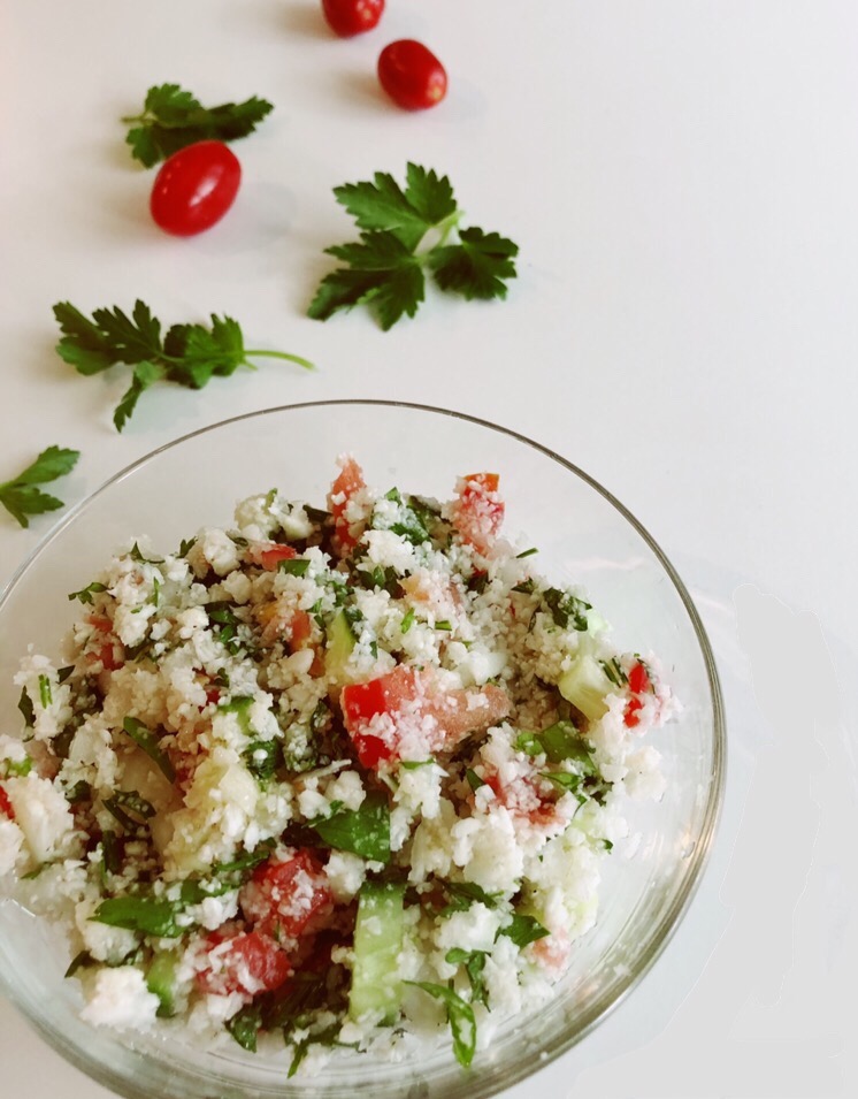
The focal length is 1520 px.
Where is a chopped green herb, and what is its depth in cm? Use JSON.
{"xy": [142, 915], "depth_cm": 26.2}
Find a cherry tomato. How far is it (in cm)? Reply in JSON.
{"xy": [194, 188], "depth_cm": 38.9}
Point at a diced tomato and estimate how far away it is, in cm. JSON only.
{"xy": [414, 714], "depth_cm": 27.4}
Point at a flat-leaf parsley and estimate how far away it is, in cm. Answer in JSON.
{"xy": [153, 350], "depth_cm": 37.4}
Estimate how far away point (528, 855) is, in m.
0.267
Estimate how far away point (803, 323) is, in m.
0.390
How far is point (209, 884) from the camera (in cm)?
26.3
